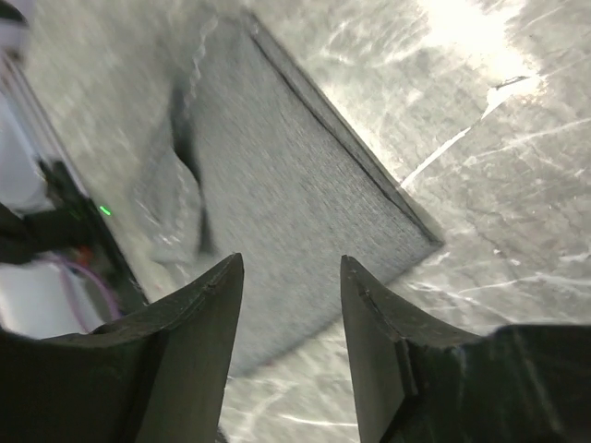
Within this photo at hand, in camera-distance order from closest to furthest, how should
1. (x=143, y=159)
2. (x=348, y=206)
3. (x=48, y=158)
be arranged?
(x=348, y=206), (x=143, y=159), (x=48, y=158)

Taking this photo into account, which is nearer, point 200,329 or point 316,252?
point 200,329

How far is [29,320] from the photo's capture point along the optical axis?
72.5 centimetres

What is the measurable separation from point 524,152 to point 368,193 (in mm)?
97

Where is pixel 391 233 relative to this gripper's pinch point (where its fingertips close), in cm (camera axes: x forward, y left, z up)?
(10.3, -6.6, 0.9)

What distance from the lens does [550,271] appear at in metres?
0.20

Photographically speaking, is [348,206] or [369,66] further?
[348,206]

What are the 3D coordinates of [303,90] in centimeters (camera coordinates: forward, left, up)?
(27.1, 0.0, 9.6)

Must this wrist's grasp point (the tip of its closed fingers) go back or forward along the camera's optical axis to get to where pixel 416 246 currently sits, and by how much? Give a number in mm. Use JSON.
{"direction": "forward", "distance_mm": 94}

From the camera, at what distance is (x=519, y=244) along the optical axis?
0.686ft

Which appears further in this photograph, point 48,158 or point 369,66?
point 48,158

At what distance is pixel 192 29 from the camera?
1.063ft

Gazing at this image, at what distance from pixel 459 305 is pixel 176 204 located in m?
0.27

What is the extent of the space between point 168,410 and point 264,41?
276 millimetres

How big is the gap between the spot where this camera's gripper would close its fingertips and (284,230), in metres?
0.15

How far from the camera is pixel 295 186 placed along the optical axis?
29.0 cm

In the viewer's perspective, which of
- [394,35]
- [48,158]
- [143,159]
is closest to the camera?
[394,35]

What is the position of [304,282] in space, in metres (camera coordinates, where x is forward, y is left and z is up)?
(0.302, -0.001, -0.053)

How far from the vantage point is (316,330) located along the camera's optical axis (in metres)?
0.30

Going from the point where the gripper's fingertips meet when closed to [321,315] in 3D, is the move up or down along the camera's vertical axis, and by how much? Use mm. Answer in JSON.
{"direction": "down", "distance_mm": 60}

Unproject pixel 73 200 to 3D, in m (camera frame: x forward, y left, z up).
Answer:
(0.492, 0.313, 0.026)

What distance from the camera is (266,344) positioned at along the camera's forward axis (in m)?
0.34

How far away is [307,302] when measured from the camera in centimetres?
30.4

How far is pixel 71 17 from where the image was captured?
434 mm

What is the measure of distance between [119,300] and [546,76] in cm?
51.1

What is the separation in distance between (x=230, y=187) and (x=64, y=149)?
330 millimetres

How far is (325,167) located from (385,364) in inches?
8.44
